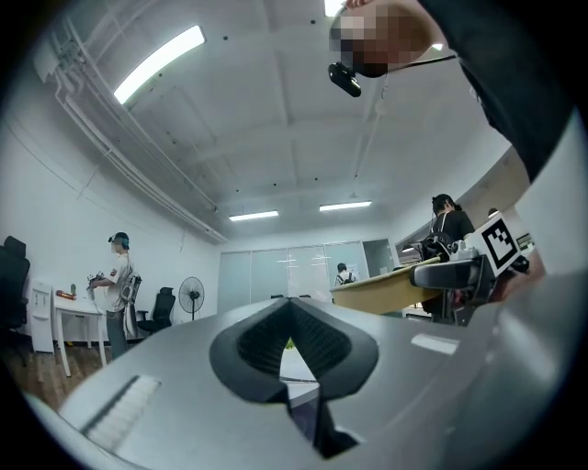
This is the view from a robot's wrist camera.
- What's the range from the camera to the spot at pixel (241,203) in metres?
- Roughly 3.87 m.
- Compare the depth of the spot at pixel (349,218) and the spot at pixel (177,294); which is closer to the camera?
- The spot at pixel (177,294).
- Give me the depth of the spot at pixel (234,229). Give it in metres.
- Roughly 4.73 m.
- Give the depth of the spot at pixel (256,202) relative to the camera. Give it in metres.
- Roughly 4.14 m.
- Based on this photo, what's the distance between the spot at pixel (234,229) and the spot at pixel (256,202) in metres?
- Roughly 1.39 m.
